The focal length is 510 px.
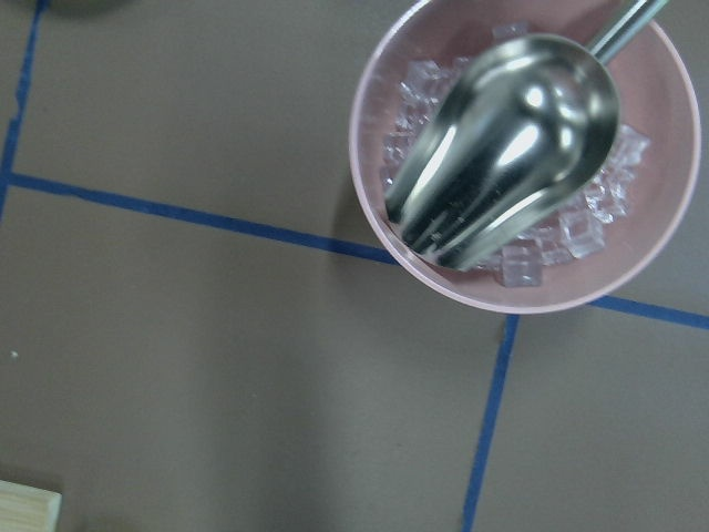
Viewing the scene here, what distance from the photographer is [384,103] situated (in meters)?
0.33

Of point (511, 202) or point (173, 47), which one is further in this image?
point (173, 47)

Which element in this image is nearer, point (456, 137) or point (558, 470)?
point (456, 137)

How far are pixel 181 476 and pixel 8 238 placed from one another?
22.5cm

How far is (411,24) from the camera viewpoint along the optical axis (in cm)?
30.1

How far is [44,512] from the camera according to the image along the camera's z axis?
0.39m

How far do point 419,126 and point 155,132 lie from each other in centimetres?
20.0

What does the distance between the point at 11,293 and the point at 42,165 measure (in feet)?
0.33

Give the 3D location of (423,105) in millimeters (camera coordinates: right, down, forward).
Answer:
(46, -108, 350)

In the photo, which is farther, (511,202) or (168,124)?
(168,124)

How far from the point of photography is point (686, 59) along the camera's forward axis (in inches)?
15.22

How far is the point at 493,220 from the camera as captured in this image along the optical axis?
31.4 centimetres

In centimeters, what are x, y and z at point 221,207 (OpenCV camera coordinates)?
(-10.3, -4.3, 39.0)

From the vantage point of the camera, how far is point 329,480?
0.39m

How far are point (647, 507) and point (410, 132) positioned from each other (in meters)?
0.34

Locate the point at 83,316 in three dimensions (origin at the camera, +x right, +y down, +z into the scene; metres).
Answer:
(-0.208, 0.040, 0.392)

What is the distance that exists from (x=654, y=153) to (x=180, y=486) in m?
0.41

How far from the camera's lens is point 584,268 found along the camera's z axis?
1.075ft

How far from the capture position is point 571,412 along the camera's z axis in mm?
391

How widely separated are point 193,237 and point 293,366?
0.12 meters

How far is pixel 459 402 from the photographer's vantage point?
39.1cm
